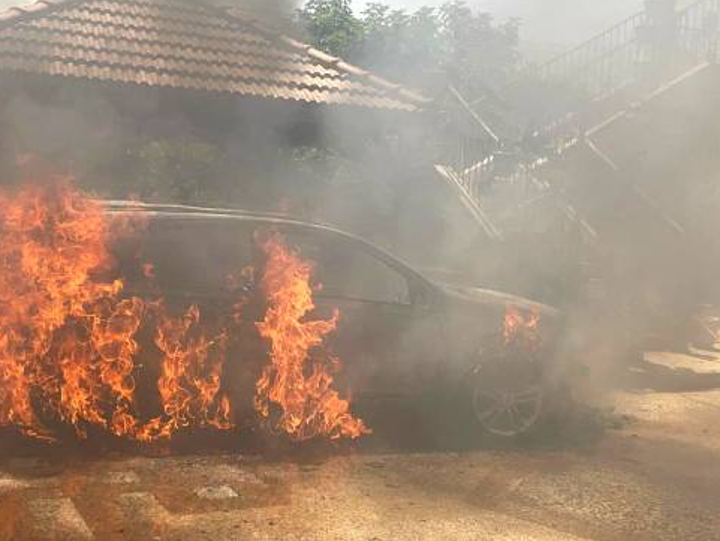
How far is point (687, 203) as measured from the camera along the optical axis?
52.2ft

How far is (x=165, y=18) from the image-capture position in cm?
1295

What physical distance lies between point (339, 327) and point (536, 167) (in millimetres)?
8610

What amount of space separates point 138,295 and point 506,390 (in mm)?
2830

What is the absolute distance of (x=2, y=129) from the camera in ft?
29.0

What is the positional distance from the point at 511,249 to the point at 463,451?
18.2 ft

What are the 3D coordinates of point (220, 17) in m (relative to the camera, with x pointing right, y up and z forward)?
(-2.23, 4.05, 13.65)

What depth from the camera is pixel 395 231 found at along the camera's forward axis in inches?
439

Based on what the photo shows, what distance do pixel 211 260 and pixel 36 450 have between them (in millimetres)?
1672

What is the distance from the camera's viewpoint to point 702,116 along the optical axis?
17097 mm

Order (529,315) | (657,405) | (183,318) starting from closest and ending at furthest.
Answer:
(183,318), (529,315), (657,405)

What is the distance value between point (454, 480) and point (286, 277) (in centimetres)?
177

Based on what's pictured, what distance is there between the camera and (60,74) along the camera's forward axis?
34.6 feet

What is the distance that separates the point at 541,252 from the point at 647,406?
3261 mm

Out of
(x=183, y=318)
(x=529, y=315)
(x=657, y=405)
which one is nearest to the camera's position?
(x=183, y=318)

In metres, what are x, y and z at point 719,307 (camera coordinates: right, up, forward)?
(5.76, -0.60, 14.05)

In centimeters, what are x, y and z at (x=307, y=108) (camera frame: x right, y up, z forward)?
(-76, 233, 1235)

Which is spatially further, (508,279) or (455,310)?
(508,279)

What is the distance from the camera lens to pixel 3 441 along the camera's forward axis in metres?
5.50

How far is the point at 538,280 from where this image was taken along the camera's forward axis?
1075 centimetres

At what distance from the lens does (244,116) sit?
12.1m

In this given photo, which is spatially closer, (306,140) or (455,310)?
(455,310)
